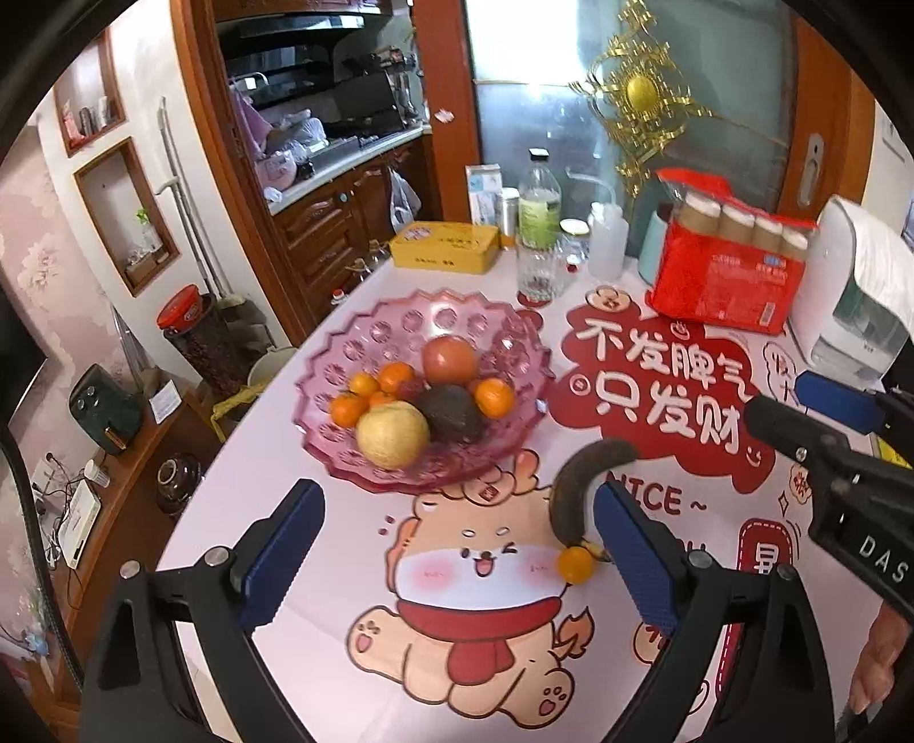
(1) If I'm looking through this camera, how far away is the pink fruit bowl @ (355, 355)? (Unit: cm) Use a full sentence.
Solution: The pink fruit bowl @ (355, 355) has a depth from the camera of 42.5 cm.
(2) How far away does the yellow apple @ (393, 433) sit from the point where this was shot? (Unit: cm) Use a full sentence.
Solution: In camera coordinates, the yellow apple @ (393, 433) has a depth of 29.9 cm.
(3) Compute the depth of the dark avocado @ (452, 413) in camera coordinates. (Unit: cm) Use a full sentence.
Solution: The distance between the lens and the dark avocado @ (452, 413) is 33.6 cm.
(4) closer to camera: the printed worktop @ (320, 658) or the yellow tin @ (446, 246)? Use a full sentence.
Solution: From the camera's viewpoint, the closer of the printed worktop @ (320, 658) and the yellow tin @ (446, 246) is the printed worktop.
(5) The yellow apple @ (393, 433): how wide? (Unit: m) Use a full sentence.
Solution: To grasp the yellow apple @ (393, 433), the gripper must open about 0.062 m.
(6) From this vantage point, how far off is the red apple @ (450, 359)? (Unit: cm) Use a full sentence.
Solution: The camera sees the red apple @ (450, 359) at a depth of 37.8 cm.
